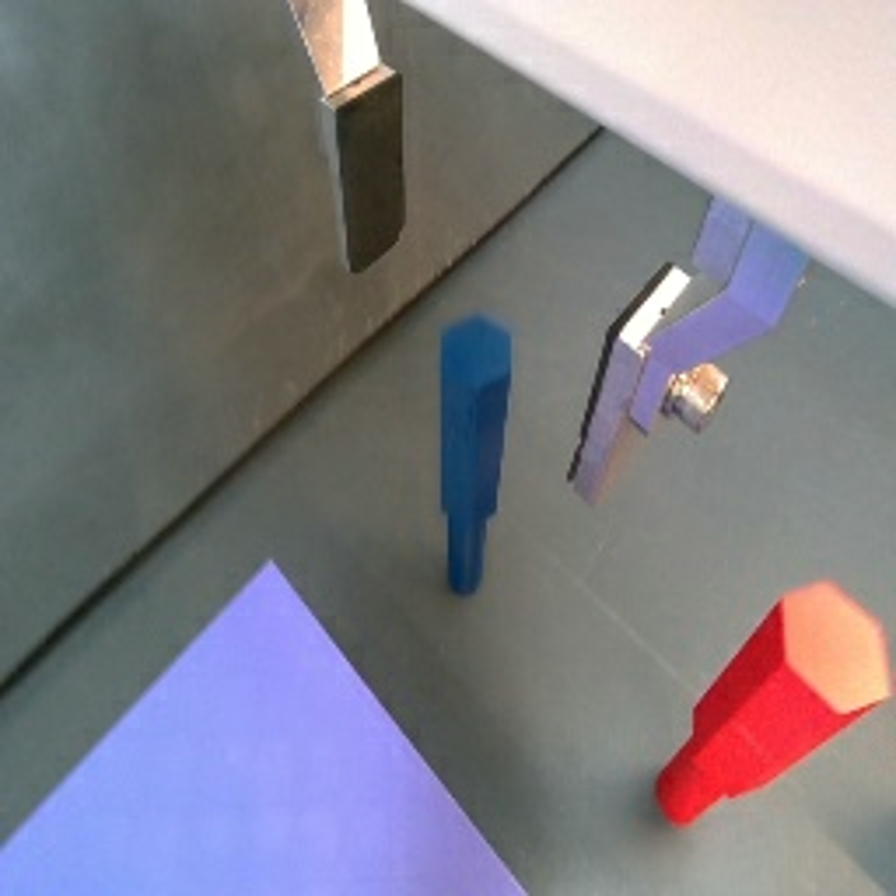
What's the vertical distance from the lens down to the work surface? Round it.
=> Approx. 21 centimeters
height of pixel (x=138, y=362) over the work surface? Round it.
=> Approx. 5 centimeters
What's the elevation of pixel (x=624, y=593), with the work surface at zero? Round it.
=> Approx. 0 centimeters
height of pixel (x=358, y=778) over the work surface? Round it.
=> Approx. 5 centimeters
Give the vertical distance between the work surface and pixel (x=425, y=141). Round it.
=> Approx. 5 centimeters
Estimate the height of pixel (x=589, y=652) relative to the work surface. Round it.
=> Approx. 0 centimeters
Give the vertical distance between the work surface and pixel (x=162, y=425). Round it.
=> Approx. 3 centimeters
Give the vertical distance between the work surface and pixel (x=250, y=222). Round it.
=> Approx. 6 centimeters
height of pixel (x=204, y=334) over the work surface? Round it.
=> Approx. 4 centimeters
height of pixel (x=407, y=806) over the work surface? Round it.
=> Approx. 5 centimeters
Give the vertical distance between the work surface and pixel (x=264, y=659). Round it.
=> Approx. 5 centimeters
